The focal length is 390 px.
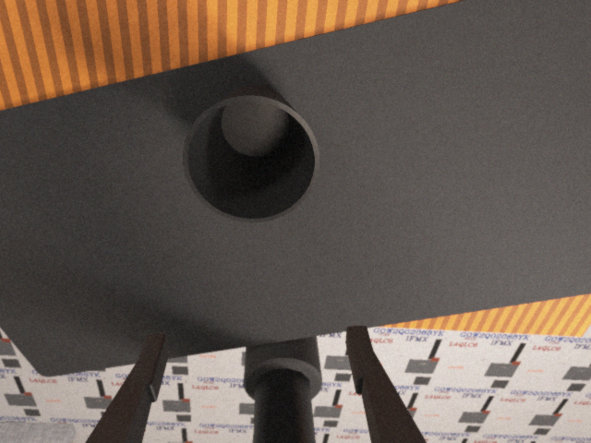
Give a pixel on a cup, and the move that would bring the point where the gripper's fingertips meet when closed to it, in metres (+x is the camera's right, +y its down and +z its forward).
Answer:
(251,156), offset (-0.022, -0.092, 0.177)

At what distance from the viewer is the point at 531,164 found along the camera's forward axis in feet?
1.10

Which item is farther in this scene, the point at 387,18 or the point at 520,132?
the point at 520,132

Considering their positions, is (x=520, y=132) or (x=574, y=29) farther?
(x=520, y=132)

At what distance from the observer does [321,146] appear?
316 millimetres

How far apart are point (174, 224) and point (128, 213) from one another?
1.57 inches

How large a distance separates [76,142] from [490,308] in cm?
42.4

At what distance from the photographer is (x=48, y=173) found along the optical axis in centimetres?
31.4

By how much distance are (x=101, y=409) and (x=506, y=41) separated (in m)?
1.94

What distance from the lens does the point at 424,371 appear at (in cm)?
161.6

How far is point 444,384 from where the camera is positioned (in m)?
1.67

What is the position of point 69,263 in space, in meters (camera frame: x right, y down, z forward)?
(-0.216, 0.040, 0.363)

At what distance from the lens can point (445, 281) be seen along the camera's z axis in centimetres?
39.9

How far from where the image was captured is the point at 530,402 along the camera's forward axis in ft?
5.78

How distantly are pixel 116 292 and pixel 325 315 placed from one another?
0.21m

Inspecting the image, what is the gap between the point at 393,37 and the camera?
27.7 centimetres

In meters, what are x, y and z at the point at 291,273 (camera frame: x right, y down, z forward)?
(-0.005, 0.051, 0.384)
